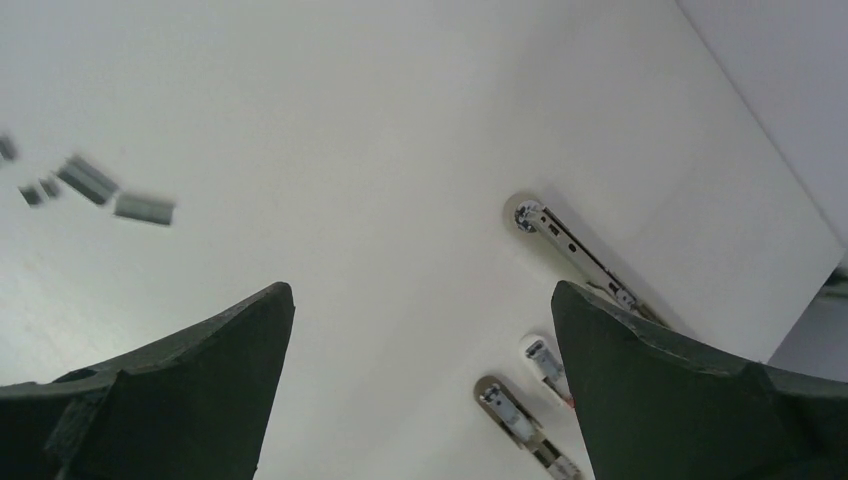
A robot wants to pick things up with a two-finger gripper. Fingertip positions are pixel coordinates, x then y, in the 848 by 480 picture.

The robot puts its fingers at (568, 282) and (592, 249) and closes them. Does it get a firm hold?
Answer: Yes

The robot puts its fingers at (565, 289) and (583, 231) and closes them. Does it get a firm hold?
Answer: Yes

